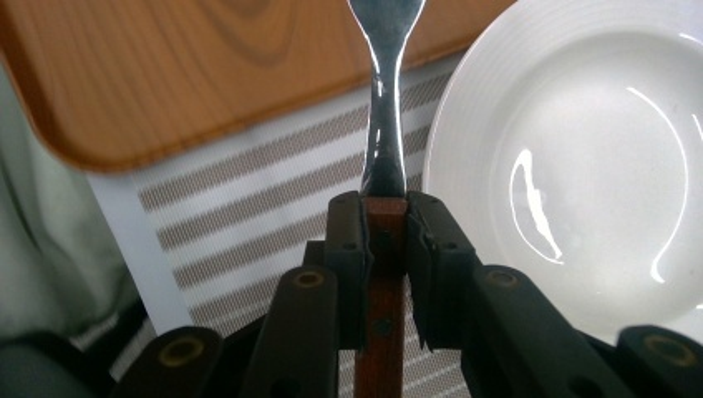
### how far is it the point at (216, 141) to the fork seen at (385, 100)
~12.3 centimetres

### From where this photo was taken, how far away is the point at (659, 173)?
~20.0 centimetres

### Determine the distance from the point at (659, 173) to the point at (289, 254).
~21.1 centimetres

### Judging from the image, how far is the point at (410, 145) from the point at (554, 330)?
~15.1 centimetres

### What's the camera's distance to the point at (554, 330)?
~5.6 centimetres

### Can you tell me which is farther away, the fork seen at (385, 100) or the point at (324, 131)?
The point at (324, 131)

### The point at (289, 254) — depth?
~19.7 centimetres

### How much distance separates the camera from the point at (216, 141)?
~18.7 centimetres

